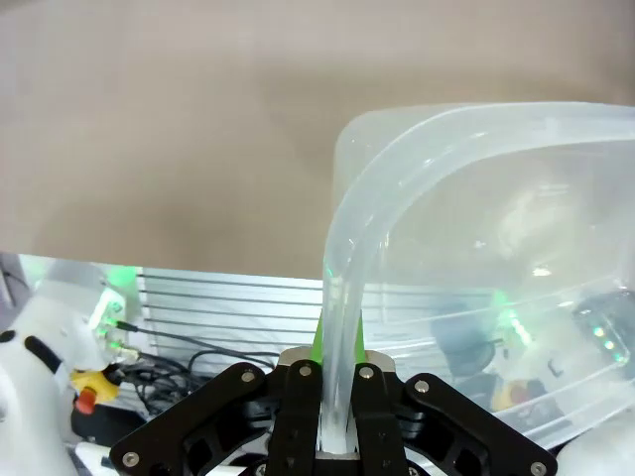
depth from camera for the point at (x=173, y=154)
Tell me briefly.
Estimated at 29.2 cm.
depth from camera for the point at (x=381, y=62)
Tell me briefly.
Estimated at 27.0 cm.
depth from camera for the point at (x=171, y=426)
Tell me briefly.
Estimated at 8.5 cm.
